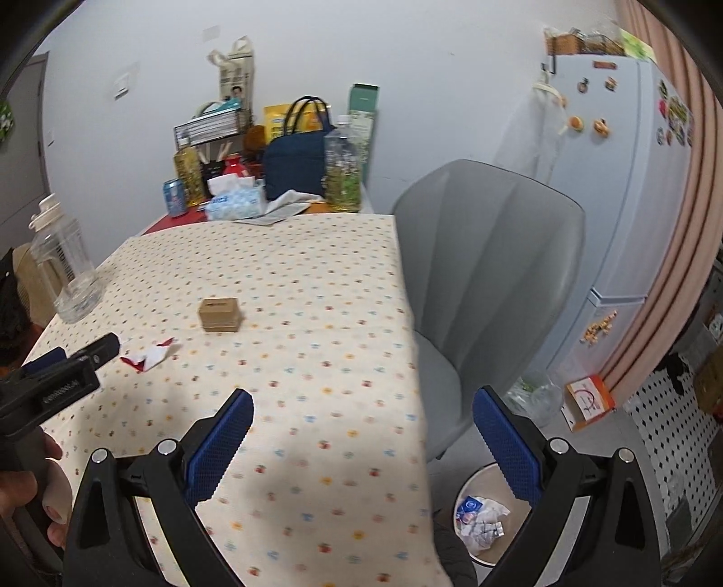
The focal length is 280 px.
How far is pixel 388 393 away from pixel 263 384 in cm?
11.9

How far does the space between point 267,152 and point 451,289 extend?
58.2cm

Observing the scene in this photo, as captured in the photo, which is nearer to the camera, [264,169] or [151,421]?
[151,421]

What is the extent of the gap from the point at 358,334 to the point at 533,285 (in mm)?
325

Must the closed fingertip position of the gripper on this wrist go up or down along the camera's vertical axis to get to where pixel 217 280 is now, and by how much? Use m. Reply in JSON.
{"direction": "up", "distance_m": 0.081}

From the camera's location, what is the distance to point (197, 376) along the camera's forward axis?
0.816 feet

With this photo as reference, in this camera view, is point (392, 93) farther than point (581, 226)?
Yes

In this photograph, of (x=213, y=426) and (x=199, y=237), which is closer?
(x=213, y=426)

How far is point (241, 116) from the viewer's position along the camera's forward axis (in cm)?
69.8

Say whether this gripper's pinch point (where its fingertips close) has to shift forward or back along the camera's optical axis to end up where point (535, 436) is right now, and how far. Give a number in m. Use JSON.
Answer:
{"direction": "back", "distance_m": 0.060}

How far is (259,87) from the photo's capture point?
0.70 metres

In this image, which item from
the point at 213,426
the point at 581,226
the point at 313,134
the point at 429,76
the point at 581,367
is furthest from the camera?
the point at 581,367

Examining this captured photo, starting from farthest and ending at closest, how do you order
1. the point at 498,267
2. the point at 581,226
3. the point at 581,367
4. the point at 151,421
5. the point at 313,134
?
the point at 581,367 → the point at 313,134 → the point at 498,267 → the point at 581,226 → the point at 151,421

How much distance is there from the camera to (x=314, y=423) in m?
0.22

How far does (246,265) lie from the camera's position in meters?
0.42

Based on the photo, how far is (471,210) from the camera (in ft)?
1.85

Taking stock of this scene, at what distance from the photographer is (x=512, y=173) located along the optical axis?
505mm

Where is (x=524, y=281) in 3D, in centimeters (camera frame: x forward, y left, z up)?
(44.1, -29.7, 5.0)

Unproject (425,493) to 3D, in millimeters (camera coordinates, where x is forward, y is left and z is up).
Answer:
(177, -50, -143)

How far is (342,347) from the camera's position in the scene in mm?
293

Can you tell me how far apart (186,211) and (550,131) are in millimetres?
1296

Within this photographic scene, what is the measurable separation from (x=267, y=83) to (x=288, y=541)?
1149mm

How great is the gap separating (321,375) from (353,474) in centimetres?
10.5

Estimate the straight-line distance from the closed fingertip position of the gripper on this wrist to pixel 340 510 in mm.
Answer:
115

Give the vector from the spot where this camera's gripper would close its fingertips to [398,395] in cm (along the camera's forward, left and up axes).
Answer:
(11.8, -3.3, -4.3)

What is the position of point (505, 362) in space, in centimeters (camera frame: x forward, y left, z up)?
(44.5, -25.9, -9.5)

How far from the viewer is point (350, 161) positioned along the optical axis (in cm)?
54.8
